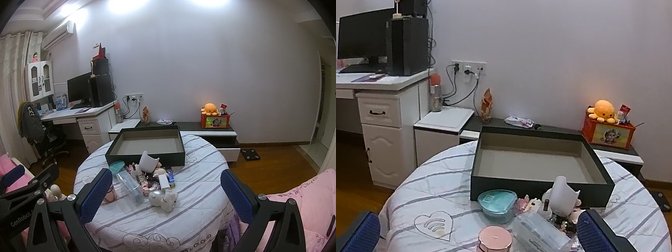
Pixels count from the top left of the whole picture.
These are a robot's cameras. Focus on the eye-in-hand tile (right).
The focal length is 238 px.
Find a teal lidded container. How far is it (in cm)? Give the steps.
Pixel: (498, 205)
Opposite edges: (480, 206), (515, 206)
Apparent span = 515 - 480 = 35 px
Physical span ≈ 5.9 cm
Depth = focal length · physical span / apparent span = 238 · 5.9 / 35 = 40.1 cm
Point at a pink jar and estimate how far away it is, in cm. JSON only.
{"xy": [494, 248], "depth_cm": 27.8}
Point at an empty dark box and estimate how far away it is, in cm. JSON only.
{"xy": [540, 163], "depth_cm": 56.9}
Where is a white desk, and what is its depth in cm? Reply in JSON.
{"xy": [374, 87], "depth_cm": 122.1}
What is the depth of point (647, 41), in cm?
122.8
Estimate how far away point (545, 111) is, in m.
1.621
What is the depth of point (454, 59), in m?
1.615
